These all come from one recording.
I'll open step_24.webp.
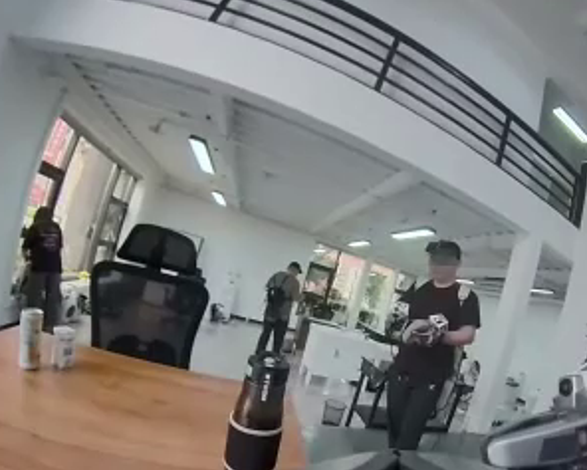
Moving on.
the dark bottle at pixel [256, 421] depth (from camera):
0.43m
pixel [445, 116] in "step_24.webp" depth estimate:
2.74m
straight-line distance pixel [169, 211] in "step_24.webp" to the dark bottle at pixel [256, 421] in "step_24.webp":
6.62m
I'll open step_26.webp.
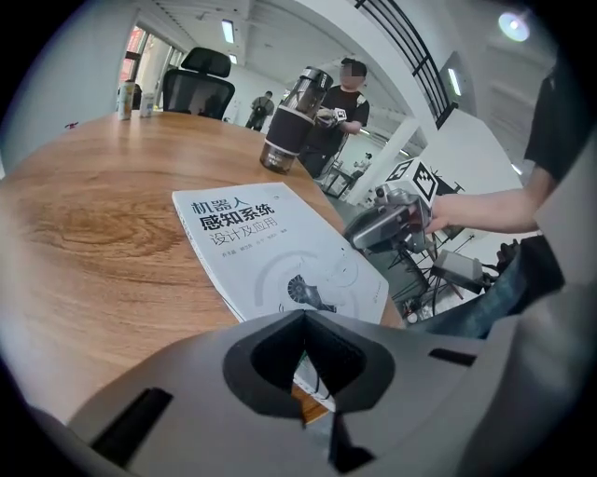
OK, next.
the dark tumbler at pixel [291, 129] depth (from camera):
0.26m
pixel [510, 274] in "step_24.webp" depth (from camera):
2.72m
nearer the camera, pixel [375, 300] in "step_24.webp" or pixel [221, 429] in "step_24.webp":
pixel [221, 429] in "step_24.webp"
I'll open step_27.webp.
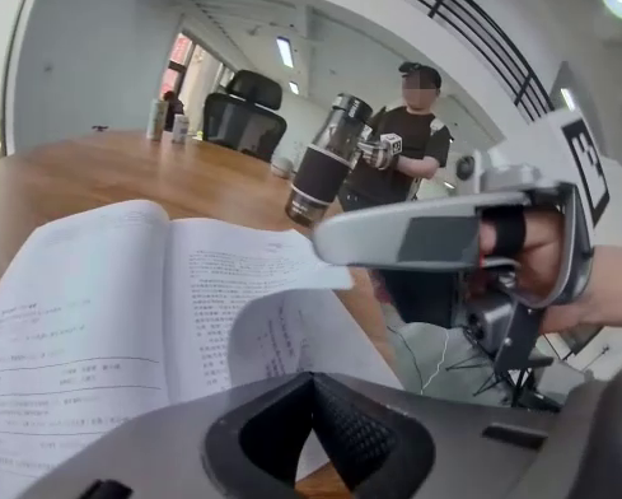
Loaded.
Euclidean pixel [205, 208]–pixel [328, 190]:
0.22m
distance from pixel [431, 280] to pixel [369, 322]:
0.14m
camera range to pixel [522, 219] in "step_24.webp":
2.60m
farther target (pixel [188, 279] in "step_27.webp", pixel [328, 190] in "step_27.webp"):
pixel [328, 190] in "step_27.webp"
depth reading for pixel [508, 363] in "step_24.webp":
2.44m
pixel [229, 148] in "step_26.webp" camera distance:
0.32m
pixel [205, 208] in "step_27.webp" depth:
0.29m
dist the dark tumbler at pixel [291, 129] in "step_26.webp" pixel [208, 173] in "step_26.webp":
0.19m
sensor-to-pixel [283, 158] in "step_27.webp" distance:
0.71m
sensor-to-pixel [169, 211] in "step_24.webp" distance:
6.50m
